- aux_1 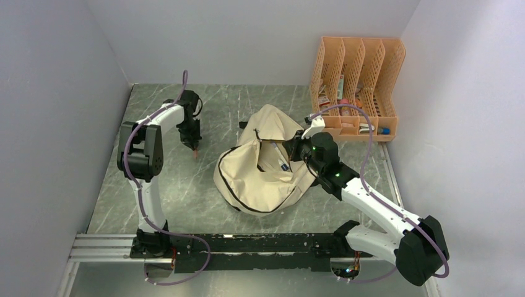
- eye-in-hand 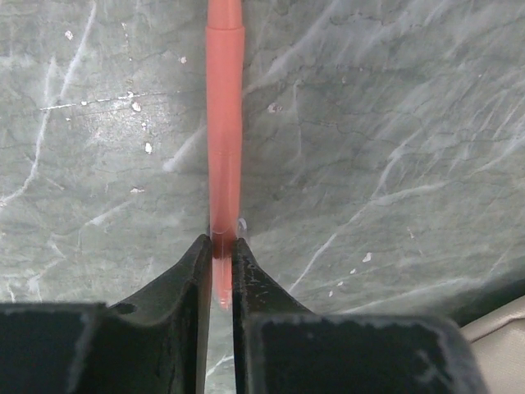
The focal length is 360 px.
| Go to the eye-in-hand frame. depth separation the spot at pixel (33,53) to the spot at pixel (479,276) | 0.082 meters |
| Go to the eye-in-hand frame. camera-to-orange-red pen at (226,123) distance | 0.115 meters |
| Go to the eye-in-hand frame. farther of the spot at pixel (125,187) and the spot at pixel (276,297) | the spot at pixel (125,187) |
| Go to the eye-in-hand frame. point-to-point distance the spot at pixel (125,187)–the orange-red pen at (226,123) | 0.051 meters |
